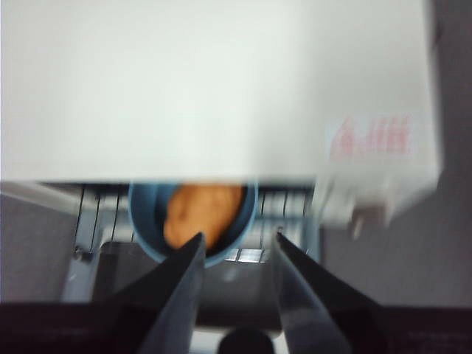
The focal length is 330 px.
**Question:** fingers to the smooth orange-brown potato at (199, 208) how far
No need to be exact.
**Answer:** 15 centimetres

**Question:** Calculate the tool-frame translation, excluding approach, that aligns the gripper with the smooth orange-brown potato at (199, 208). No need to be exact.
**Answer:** 4 centimetres left / 6 centimetres down

